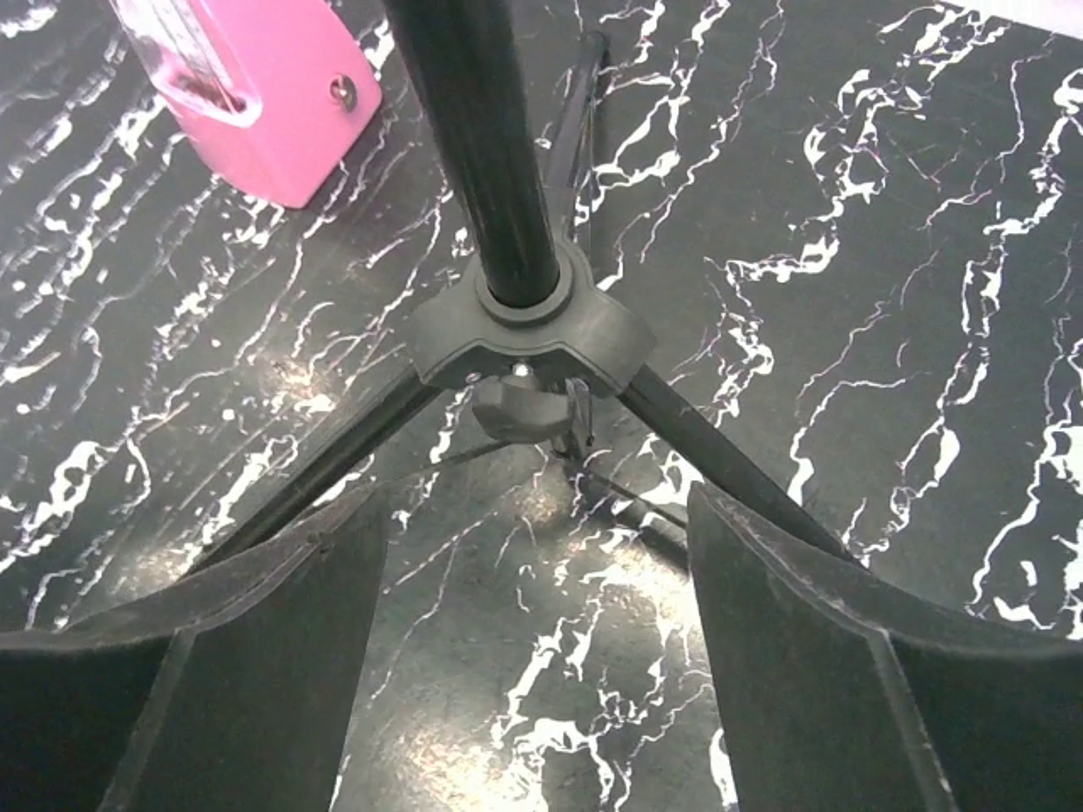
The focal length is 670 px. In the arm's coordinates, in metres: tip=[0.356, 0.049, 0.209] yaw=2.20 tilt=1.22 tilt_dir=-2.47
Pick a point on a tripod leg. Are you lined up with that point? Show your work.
Tripod leg: pixel (648, 396)
Going straight down, the gripper lands at: (581, 588)
Offset right in the image: about 0.028 m
Offset up in the image: about 0.037 m
Image right, in the arm's axes = (cos(yaw), sin(yaw)) = (cos(2.20), sin(2.20)) = (-0.589, 0.808)
Image up, in the arm's axes = (-sin(yaw), cos(yaw)) = (-0.808, -0.589)
Move = offset right * image right + offset up * image up = 0.028 * (-0.589, 0.808) + 0.037 * (-0.808, -0.589) = (-0.046, 0.001) m
Target = tip + move = (0.356, 0.049) + (-0.046, 0.001) = (0.310, 0.050) m
Distance to move = sqrt((-0.046)^2 + 0.001^2) = 0.046 m
Lined up (within 0.02 m)? 0.046 >= 0.02, so no
